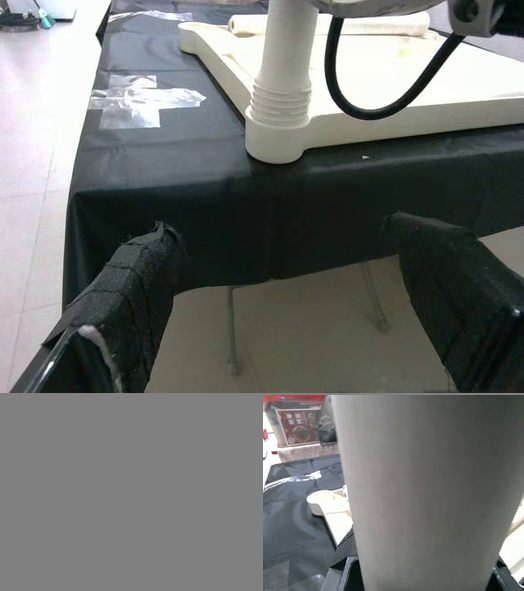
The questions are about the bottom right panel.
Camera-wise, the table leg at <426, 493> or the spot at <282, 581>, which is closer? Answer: the table leg at <426, 493>
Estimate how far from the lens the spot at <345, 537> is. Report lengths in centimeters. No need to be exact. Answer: 8cm
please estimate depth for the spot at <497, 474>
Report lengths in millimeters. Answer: 42mm
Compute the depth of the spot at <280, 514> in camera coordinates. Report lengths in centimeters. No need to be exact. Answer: 37cm
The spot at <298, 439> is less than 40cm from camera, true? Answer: no
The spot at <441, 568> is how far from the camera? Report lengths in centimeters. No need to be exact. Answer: 5cm
